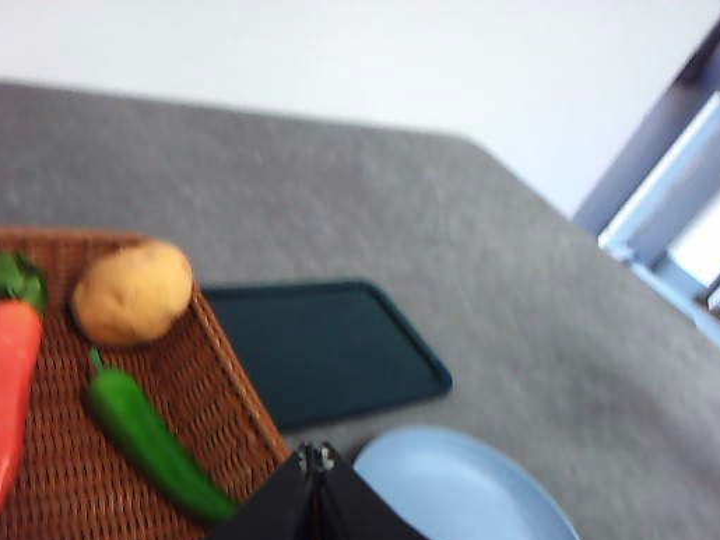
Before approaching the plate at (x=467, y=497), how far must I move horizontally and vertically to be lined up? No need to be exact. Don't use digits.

Right: one hundred twenty-one millimetres / down: two hundred twenty-eight millimetres.

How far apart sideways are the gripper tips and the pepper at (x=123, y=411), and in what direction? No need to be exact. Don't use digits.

Left: one hundred eighteen millimetres.

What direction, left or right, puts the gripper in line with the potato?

Left.

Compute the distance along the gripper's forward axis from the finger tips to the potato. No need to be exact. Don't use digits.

Two hundred ninety-four millimetres.

